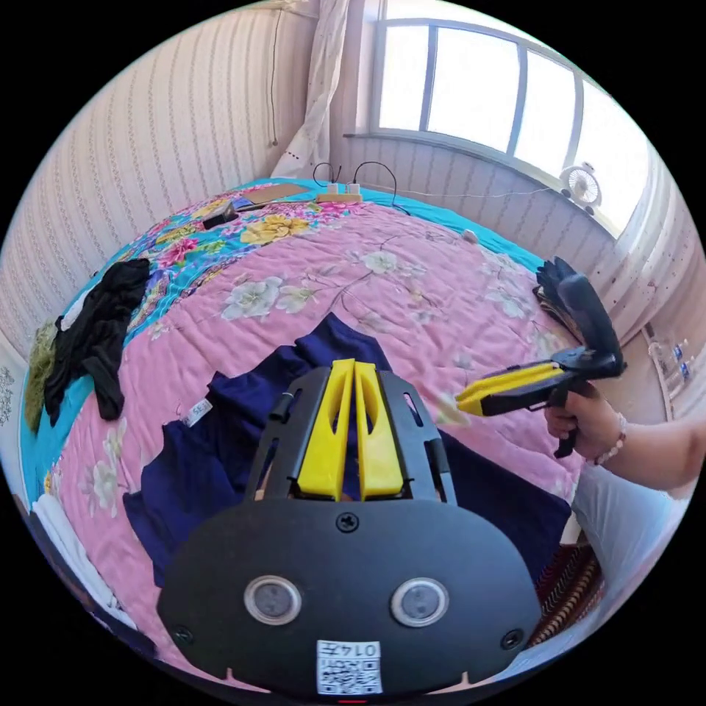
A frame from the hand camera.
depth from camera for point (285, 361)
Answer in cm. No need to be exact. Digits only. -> 28
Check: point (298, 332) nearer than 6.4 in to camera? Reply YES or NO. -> NO
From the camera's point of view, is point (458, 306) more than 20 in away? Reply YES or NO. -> NO
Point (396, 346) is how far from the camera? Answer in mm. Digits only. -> 323
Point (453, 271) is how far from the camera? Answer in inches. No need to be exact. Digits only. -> 18
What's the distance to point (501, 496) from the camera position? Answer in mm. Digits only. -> 187
